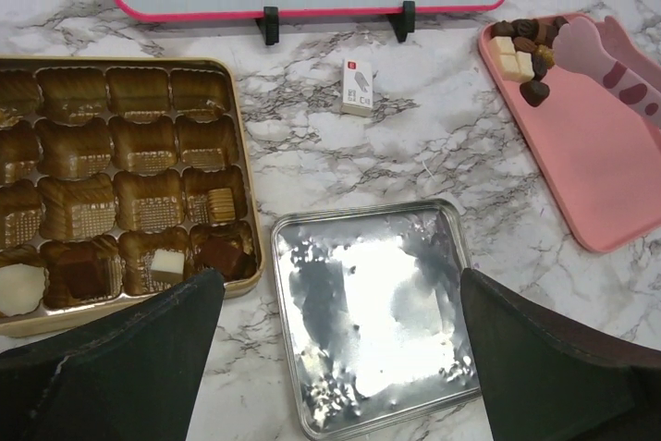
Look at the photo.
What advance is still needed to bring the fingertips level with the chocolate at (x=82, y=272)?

Approx. 6.3 cm

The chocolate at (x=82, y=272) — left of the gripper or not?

Yes

